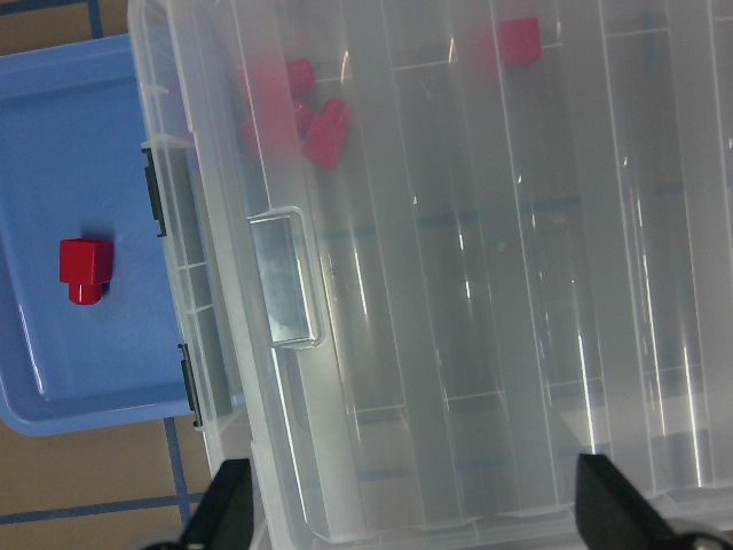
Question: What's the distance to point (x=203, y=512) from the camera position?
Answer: Approximately 11.5 cm.

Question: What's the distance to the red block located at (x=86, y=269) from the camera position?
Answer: Approximately 46.2 cm.

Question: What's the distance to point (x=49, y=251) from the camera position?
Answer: Approximately 48.8 cm.

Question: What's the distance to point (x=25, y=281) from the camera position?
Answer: Approximately 49.2 cm.

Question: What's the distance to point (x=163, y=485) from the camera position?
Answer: Approximately 51.0 cm.

